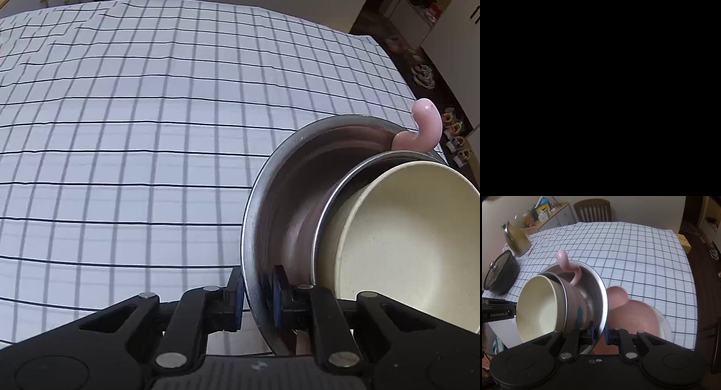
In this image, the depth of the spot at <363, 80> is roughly twenty inches.
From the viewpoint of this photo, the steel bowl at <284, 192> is six inches away.
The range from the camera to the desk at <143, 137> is fourteen inches.
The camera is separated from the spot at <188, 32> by nineteen inches.
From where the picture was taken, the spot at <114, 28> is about eighteen inches away.
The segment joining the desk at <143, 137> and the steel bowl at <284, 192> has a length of ten inches.
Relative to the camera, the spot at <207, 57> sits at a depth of eighteen inches.
